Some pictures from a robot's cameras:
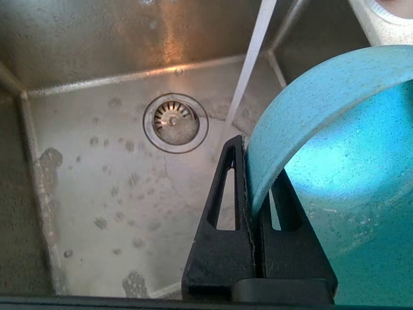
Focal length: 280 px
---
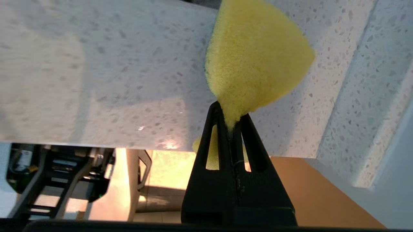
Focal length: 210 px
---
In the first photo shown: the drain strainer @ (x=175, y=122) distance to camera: 0.544m.
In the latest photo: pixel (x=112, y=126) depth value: 0.145m.
